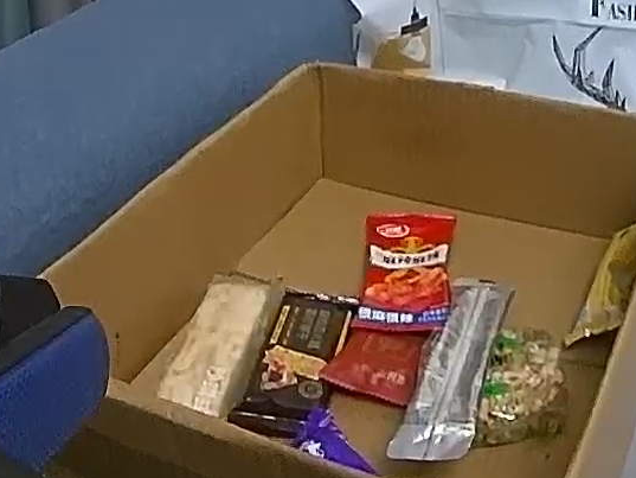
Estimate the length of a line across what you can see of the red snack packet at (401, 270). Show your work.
Physical size ≈ 5.3 cm
Edges: (365, 268), (448, 274)
Size in the image = sqrt((448 - 365)^2 + (274 - 268)^2) = 83 px
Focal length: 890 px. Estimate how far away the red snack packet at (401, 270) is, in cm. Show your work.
Depth = focal length * physical size / size in the image = 890 * 5.3 / 83 = 56.8 cm
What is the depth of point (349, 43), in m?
0.802
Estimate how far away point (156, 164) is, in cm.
55.7
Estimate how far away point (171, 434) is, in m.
0.339
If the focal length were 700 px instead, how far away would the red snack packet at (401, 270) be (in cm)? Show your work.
Depth = focal length * physical size / size in the image = 700 * 5.3 / 83 = 44.7 cm
